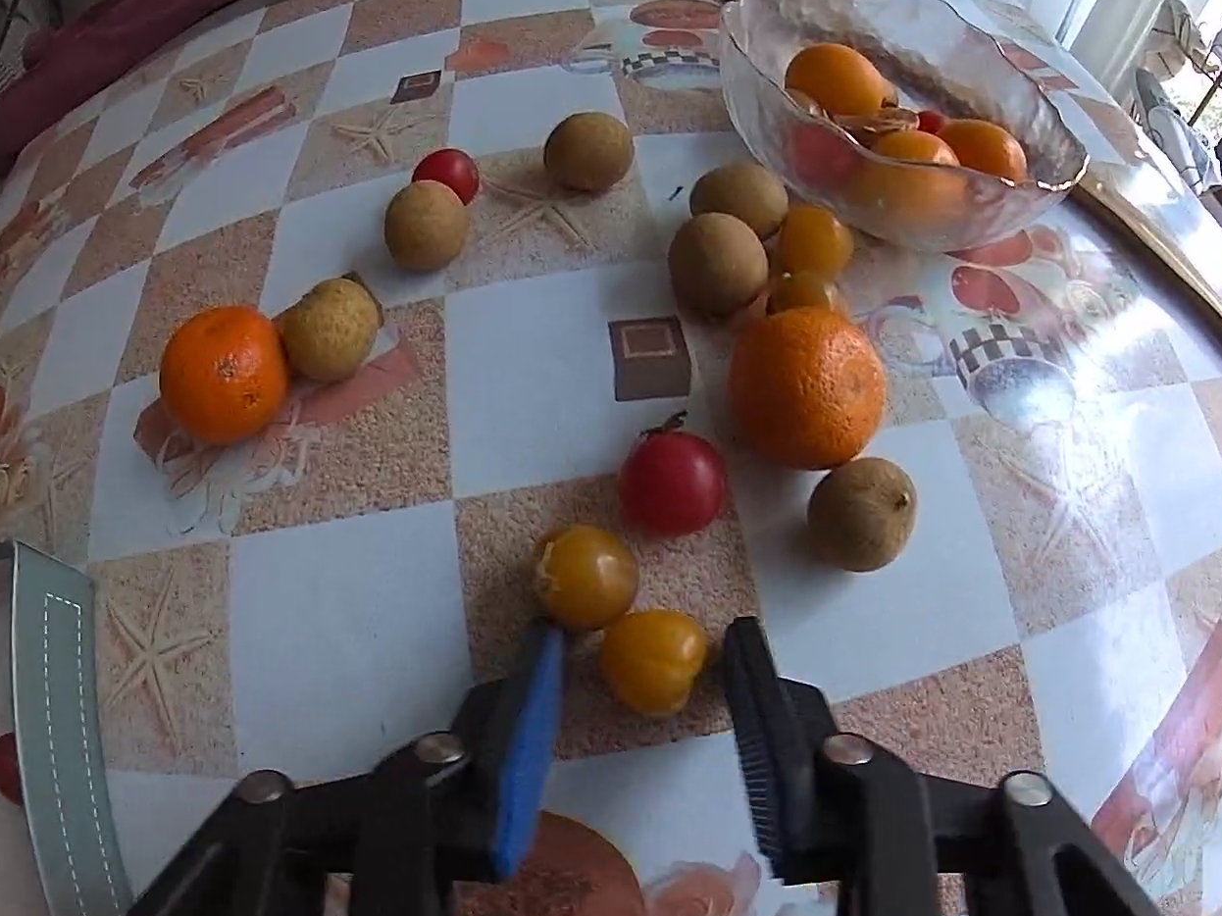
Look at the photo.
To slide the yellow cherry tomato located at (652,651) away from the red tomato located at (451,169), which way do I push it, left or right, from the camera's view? right
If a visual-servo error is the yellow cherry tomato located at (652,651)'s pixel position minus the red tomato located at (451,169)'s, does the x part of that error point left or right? right
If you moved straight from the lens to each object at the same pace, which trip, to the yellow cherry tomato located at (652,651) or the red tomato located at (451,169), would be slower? the red tomato
